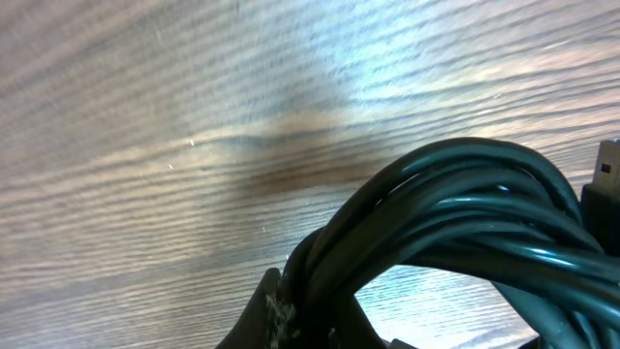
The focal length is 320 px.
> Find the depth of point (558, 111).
In camera coordinates, point (558, 111) has a depth of 16.9 centimetres.
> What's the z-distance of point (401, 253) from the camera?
The camera depth at point (401, 253) is 8.5 centimetres.
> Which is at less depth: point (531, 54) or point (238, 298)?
Weighing point (531, 54) against point (238, 298) for camera distance, the nearer is point (531, 54).
